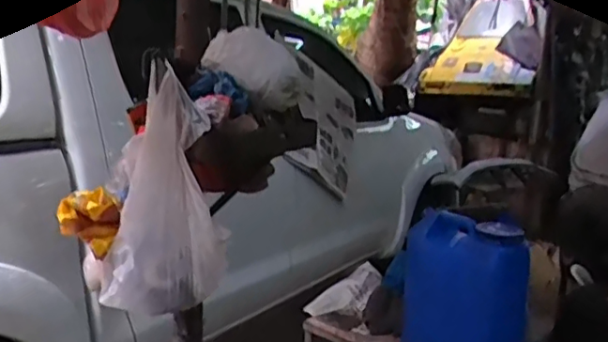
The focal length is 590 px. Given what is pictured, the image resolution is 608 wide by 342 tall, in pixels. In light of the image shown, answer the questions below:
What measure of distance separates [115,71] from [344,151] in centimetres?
134.2

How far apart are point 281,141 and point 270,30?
4.798 feet

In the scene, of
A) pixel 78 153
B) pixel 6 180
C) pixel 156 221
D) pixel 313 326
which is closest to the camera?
pixel 156 221

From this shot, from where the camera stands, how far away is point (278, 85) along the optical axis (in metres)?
1.060

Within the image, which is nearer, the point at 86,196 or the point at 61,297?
the point at 86,196

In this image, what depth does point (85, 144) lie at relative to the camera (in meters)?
1.594

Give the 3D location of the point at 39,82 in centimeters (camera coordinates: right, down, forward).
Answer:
(-65.9, -22.1, 147.7)

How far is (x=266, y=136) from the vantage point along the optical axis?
101.1 centimetres

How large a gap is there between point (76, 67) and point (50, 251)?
19.03 inches

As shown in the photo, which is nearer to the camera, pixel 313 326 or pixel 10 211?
pixel 10 211

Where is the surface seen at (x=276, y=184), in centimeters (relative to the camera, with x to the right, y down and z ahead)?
(-11.6, 5.7, 247.8)

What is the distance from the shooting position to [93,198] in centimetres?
94.9

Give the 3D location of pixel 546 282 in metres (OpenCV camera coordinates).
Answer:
(0.858, 0.393, 2.093)

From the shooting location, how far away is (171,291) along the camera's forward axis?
3.170 feet

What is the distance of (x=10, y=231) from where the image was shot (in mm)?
1430

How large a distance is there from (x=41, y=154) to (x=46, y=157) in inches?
0.53

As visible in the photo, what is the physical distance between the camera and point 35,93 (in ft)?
4.828

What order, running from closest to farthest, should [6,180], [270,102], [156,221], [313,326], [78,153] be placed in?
[156,221] → [270,102] → [6,180] → [78,153] → [313,326]

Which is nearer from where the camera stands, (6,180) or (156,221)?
(156,221)

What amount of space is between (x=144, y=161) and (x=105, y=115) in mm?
802

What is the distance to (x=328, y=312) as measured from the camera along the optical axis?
2.007m

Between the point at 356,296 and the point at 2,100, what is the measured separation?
127.6 cm

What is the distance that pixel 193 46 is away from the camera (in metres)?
1.101
